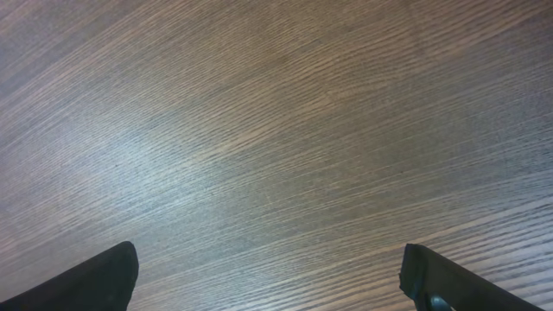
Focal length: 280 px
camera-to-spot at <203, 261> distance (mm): 256
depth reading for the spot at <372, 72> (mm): 211
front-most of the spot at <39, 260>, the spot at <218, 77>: spot at <218, 77>
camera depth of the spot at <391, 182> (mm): 216
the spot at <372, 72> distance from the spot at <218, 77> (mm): 124
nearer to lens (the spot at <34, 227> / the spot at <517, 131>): spot at <517, 131>
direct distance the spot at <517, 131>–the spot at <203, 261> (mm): 269
